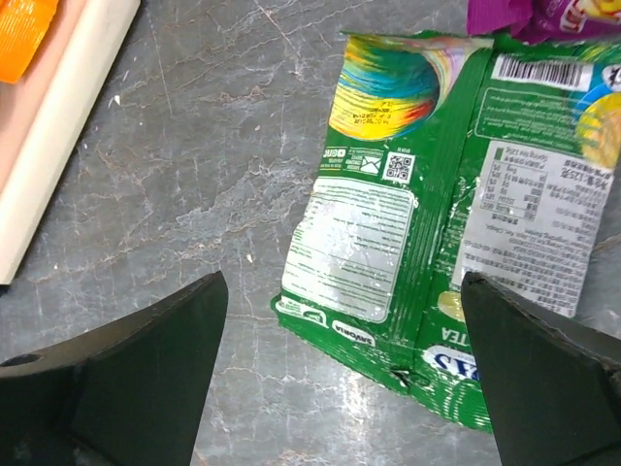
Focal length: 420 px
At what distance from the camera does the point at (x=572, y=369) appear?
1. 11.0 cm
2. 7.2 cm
2. 7.2 cm
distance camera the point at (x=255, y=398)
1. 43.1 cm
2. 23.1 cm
2. 23.1 cm
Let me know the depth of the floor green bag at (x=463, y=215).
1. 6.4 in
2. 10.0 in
1. 6.4 in
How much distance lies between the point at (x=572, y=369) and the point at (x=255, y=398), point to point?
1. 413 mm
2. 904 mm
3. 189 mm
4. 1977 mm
3. 189 mm
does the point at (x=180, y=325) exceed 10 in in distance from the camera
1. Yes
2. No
2. No
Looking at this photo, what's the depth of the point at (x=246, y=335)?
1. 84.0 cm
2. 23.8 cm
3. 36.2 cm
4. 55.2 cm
2. 23.8 cm
